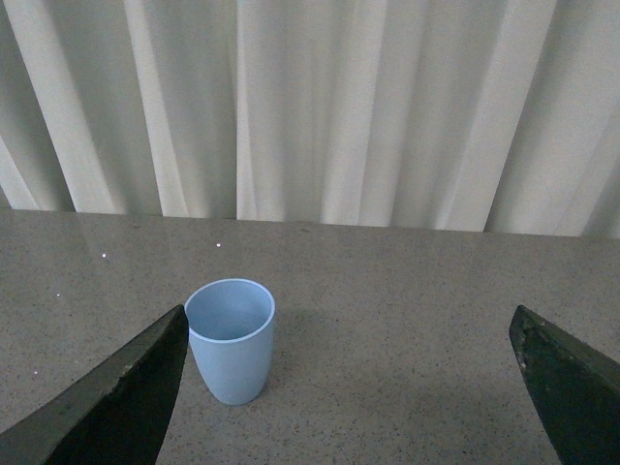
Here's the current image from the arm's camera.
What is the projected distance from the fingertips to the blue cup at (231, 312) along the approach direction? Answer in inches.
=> 9 inches
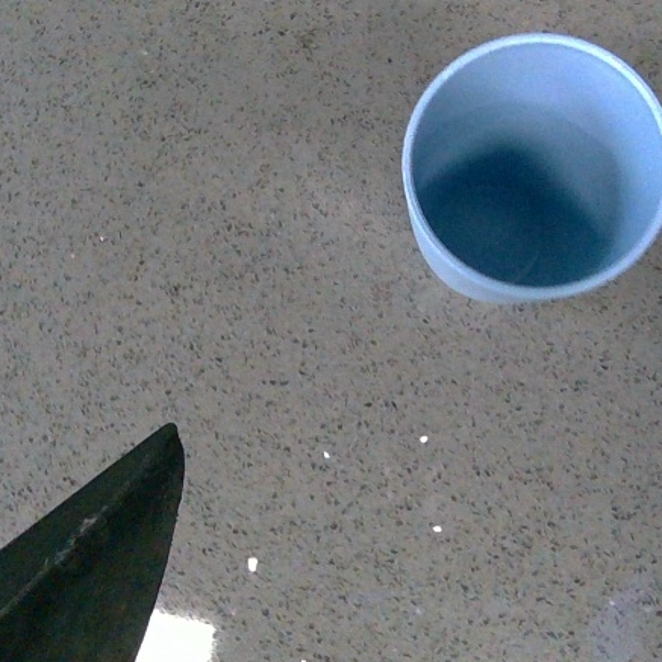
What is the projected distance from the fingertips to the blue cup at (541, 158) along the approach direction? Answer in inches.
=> 6 inches
